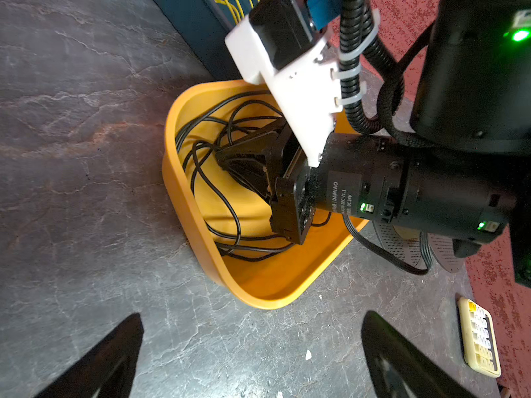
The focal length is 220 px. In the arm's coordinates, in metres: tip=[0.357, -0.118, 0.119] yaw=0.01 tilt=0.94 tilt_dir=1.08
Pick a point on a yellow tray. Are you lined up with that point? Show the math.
Yellow tray: at (286, 281)
Going straight down, the gripper lands at: (174, 303)
Error right in the picture ≈ 0.079 m
Error up in the picture ≈ 0.015 m
Picture right, in the arm's axes = (cos(yaw), sin(yaw)) = (cos(0.01), sin(0.01)) = (1.000, 0.010)
Picture up, in the arm's axes = (-sin(yaw), cos(yaw)) = (-0.010, 1.000)
Move = error right · picture right + error up · picture up = 0.079 · (1.000, 0.010) + 0.015 · (-0.010, 1.000) = (0.079, 0.016) m
New position = tip + move = (0.357, -0.118) + (0.079, 0.016) = (0.436, -0.102) m
Distance to move = √(0.079² + 0.016²) = 0.081 m
Lined up (within 0.02 m)? 0.081 ≥ 0.02, so no
